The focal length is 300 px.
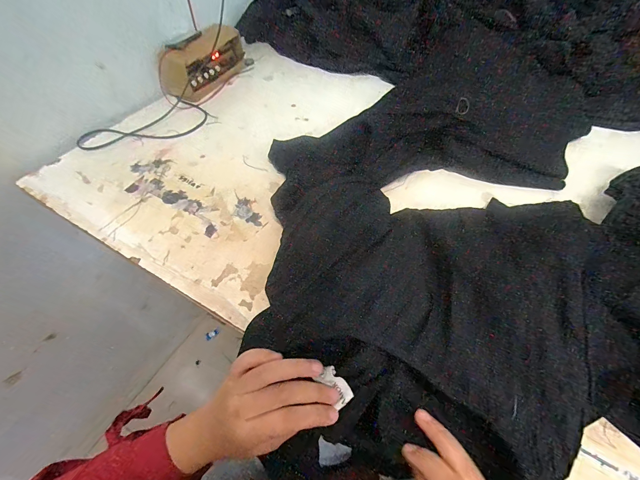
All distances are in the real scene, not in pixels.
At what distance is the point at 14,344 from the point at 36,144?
1.371 feet

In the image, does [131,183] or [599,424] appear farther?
[131,183]

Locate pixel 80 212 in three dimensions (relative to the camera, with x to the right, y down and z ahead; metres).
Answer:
(-0.365, -0.041, 0.460)

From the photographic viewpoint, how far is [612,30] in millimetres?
559

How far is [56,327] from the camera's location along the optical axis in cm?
66.1

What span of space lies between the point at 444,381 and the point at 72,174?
627 millimetres

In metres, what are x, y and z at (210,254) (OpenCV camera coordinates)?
(-0.149, 0.020, 0.413)

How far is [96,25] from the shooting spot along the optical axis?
0.473m

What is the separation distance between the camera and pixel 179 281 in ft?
1.284

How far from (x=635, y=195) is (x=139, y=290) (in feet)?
3.273

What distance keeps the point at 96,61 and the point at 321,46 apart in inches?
18.55

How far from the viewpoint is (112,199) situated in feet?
1.558

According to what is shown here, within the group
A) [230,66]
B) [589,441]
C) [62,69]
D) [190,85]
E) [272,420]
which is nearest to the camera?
[272,420]

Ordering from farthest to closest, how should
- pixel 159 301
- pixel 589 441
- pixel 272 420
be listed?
pixel 159 301, pixel 589 441, pixel 272 420

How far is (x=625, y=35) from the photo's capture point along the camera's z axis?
554 millimetres

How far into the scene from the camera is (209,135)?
563 millimetres

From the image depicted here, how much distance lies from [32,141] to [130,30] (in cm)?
25.8

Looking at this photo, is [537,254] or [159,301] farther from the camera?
[159,301]

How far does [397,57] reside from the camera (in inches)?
25.21

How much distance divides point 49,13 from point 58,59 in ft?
0.211

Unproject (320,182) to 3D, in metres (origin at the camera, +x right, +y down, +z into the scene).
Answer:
(0.000, -0.085, 0.442)

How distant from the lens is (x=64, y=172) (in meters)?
0.513
